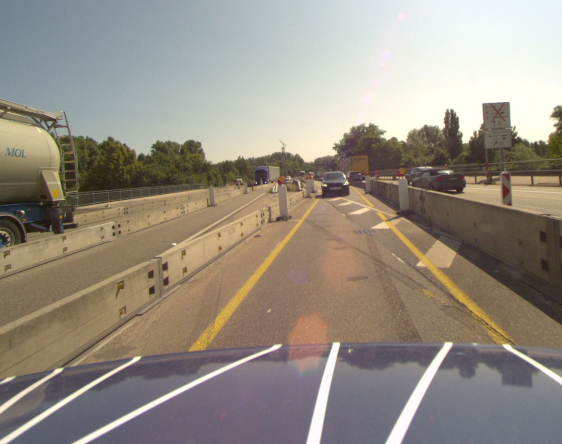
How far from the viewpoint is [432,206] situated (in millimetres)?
8035

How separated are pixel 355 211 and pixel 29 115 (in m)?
11.0

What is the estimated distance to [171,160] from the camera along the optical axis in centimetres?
7767

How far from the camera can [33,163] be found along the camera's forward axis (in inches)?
369

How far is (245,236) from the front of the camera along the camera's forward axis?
8693 millimetres

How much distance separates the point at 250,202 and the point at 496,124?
21.2m

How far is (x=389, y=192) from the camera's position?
15.2 metres

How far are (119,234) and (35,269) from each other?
10.8ft

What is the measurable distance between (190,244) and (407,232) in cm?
582

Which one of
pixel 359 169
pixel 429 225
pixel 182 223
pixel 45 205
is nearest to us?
pixel 429 225

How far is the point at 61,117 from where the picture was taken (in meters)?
10.4

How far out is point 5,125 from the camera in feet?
29.5

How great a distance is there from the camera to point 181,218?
16.6 m

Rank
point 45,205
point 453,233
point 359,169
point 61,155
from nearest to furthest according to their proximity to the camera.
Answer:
point 453,233 < point 45,205 < point 61,155 < point 359,169

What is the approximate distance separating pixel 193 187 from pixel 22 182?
2244 inches

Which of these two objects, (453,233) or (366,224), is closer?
(453,233)

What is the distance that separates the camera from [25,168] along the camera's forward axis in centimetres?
919

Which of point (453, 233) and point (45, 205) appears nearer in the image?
point (453, 233)

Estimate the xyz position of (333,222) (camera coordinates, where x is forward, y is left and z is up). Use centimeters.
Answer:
(1182, -200, 0)

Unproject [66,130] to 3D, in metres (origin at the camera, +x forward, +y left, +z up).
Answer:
(10.80, 6.16, 2.77)

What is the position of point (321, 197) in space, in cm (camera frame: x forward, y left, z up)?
(2287, -305, 170)

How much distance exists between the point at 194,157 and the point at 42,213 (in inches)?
2844

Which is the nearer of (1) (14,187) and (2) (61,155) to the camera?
(1) (14,187)
